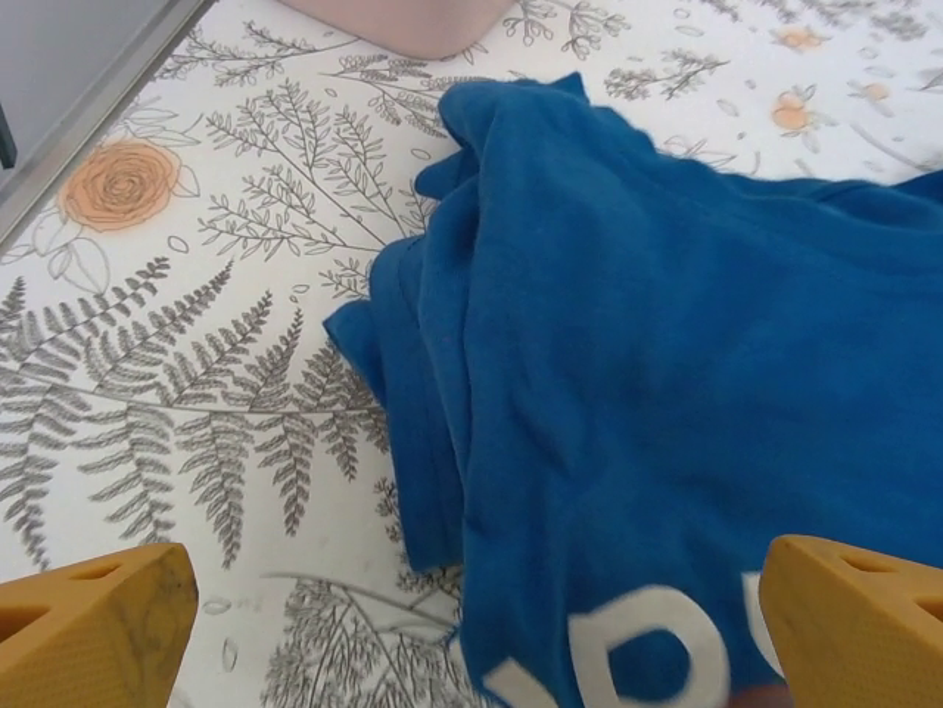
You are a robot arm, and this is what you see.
To center on the t-shirt at x=663, y=370, the arm must translate right.
Counting only the direction the gripper points, the t-shirt at x=663, y=370 is ahead of the jaw tips by 0.038 m.
